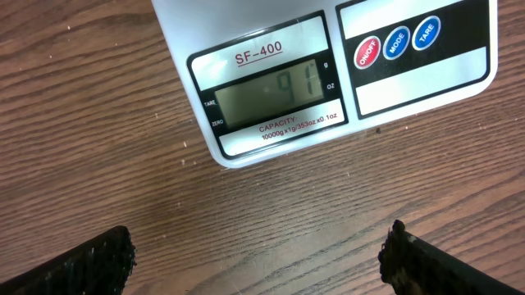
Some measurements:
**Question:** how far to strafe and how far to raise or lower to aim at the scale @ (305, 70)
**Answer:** 2.1 centimeters to the right, then 4.9 centimeters up

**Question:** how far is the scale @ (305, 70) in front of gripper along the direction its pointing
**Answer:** 6.3 centimeters

